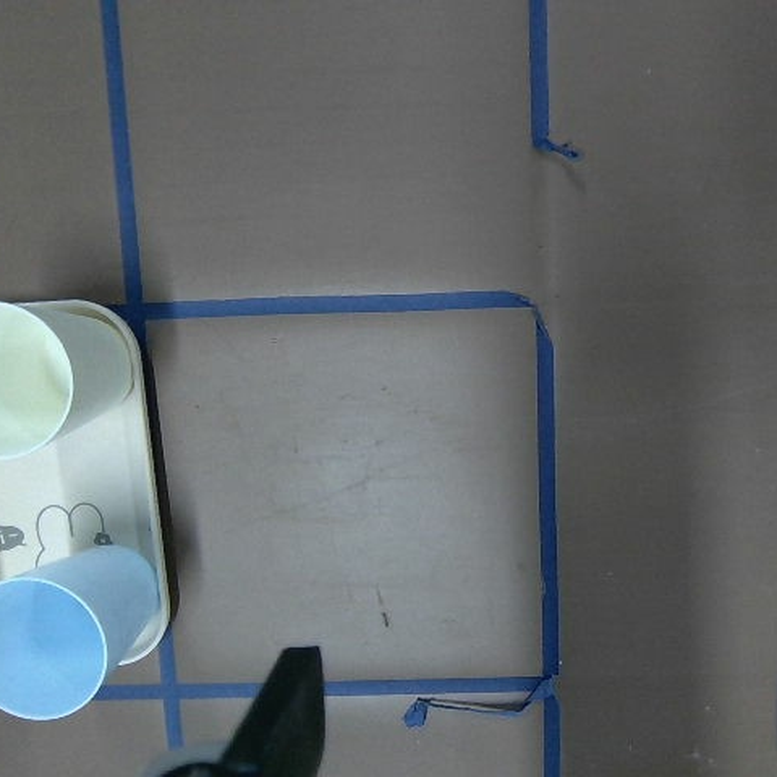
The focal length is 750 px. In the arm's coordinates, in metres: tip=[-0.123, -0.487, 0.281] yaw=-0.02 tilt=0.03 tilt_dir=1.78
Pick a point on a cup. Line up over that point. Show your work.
Cup: pixel (60, 624)
Spot straight below the gripper: (529, 447)
Gap right in the image ~ -0.278 m
Gap up in the image ~ -0.098 m
Image right, in the arm's axes = (cos(yaw), sin(yaw)) = (cos(-0.02), sin(-0.02)) = (1.000, -0.020)
Image up, in the arm's axes = (-sin(yaw), cos(yaw)) = (0.020, 1.000)
Move = gap right * image right + gap up * image up = -0.278 * (1.000, -0.020) + (-0.098) * (0.020, 1.000) = (-0.280, -0.092) m
Goal = tip + move = (-0.123, -0.487) + (-0.280, -0.092) = (-0.403, -0.579) m
Length of the move = sqrt((-0.280)**2 + (-0.092)**2) = 0.295 m
Already lined up (within 0.02 m)? 0.295 >= 0.02, so no
